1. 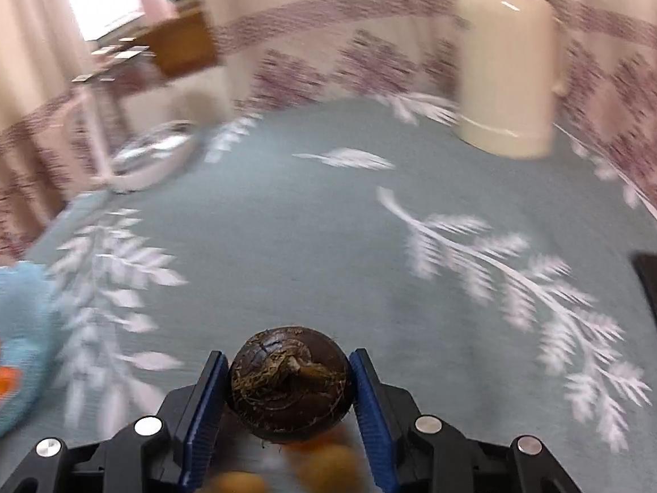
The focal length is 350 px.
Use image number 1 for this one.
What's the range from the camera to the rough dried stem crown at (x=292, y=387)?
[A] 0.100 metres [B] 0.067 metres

A

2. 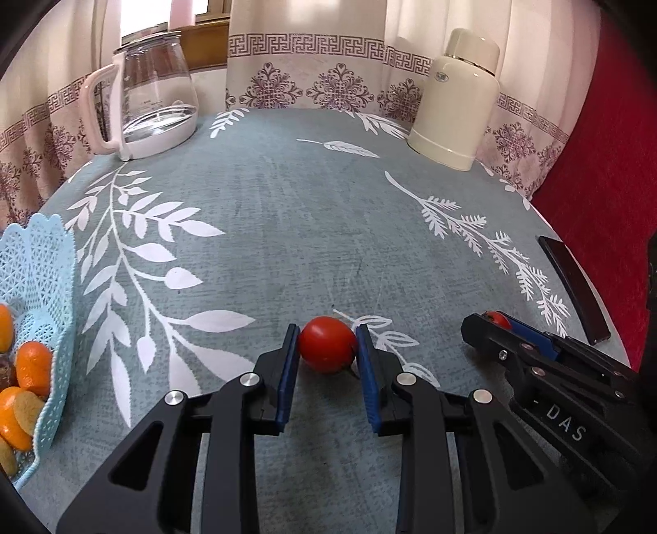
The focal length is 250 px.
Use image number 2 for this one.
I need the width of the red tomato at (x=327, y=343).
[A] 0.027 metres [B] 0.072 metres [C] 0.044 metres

A

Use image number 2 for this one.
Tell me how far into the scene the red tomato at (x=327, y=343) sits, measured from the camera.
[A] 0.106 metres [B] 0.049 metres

A

